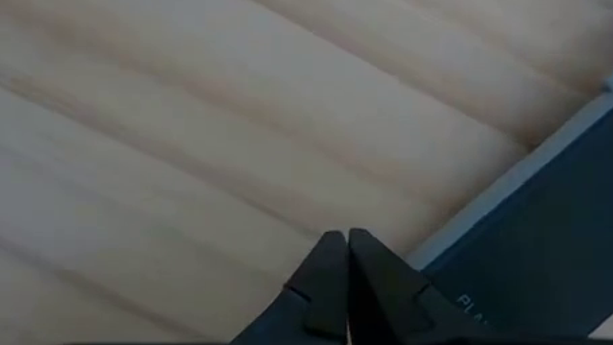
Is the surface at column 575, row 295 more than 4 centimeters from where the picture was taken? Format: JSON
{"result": true}
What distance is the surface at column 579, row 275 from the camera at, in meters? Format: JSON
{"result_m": 0.112}
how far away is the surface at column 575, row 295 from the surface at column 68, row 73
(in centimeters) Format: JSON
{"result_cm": 14.9}
